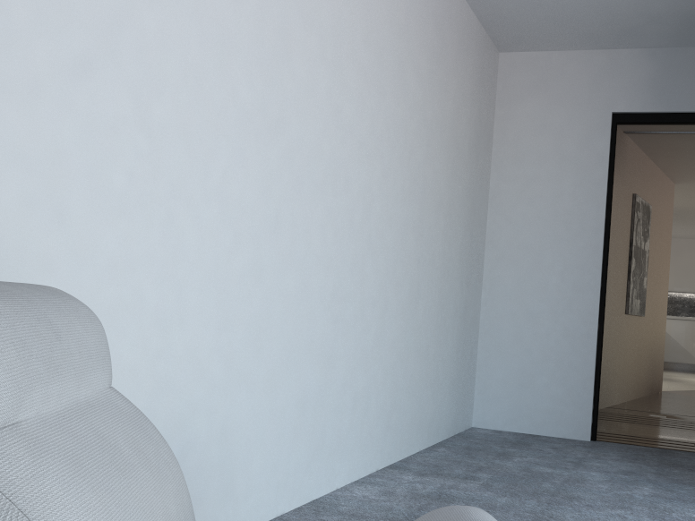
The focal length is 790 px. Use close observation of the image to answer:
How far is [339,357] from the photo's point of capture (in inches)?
122

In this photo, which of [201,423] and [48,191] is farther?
[201,423]

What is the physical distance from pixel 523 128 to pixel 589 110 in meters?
0.44

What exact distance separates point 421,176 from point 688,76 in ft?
6.81

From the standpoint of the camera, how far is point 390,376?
11.9ft

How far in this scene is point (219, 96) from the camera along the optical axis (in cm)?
226

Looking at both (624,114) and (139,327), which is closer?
(139,327)

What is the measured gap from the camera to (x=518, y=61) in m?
5.17

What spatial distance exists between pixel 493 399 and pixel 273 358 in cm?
278

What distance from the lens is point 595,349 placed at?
482 cm

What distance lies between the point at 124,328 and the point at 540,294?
3524 mm

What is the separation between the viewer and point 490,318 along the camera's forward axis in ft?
16.7

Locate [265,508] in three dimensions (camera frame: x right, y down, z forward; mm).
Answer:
(-267, 812, 2607)

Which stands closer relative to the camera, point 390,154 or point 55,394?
point 55,394

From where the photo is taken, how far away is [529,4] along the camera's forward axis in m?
4.38

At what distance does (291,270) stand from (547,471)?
1.85m

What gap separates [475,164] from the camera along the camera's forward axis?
4810mm

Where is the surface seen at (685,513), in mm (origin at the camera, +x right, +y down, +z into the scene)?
(1356, 1018, 3029)

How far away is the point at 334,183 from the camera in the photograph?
297 cm

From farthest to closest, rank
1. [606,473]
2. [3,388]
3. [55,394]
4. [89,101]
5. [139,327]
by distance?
1. [606,473]
2. [139,327]
3. [89,101]
4. [55,394]
5. [3,388]

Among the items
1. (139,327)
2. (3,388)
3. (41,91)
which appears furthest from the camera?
(139,327)

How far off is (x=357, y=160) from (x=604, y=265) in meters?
2.37

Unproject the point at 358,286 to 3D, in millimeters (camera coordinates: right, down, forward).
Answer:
(48, 104, 3228)
